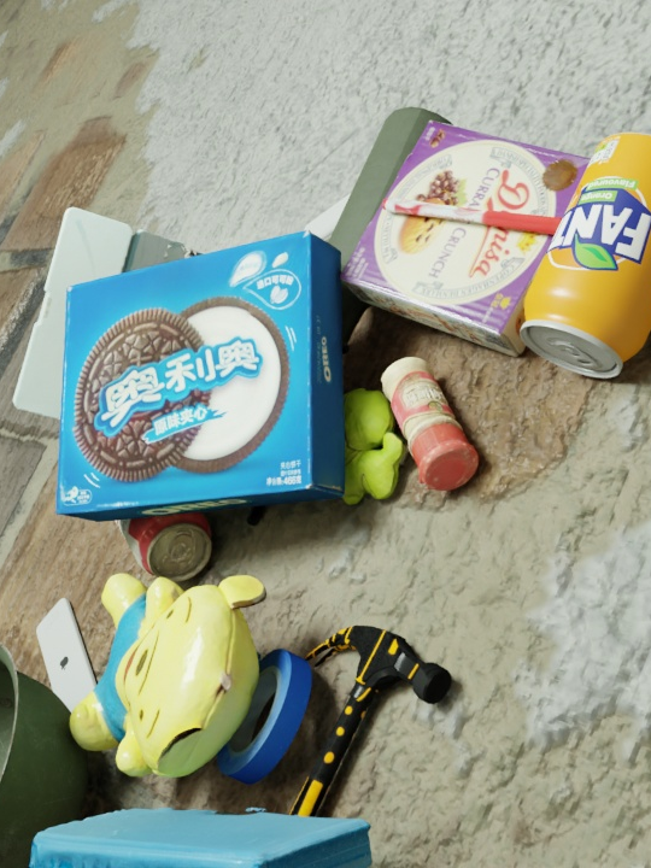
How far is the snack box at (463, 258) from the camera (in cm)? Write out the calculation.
Edge pixels: (495, 136), (430, 326)
True span ≈ 14.7 cm
Apparent span = √((495 − 430)² + (326 − 136)²) = 201 px
Focal length ≈ 1110 px
Distance from the camera = focal length × true span ÷ apparent span = 1110 × 14.7 ÷ 201 = 81.2 cm
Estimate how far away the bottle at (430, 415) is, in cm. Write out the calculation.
Edge pixels: (391, 363), (461, 487)
True span ≈ 10.0 cm
Apparent span = √((461 − 391)² + (487 − 363)²) = 142 px
Distance from the camera = focal length × true span ÷ apparent span = 1110 × 10.0 ÷ 142 = 78.2 cm
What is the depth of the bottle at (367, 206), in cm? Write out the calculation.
Edge pixels: (444, 118), (343, 348)
True span ≈ 20.5 cm
Apparent span = √((444 − 343)² + (348 − 118)²) = 251 px
Distance from the camera = focal length × true span ÷ apparent span = 1110 × 20.5 ÷ 251 = 90.7 cm
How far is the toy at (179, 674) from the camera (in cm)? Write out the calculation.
Edge pixels: (164, 577), (164, 777)
True span ≈ 14.4 cm
Apparent span = 777 − 577 = 200 px
Distance from the camera = focal length × true span ÷ apparent span = 1110 × 14.4 ÷ 200 = 79.9 cm
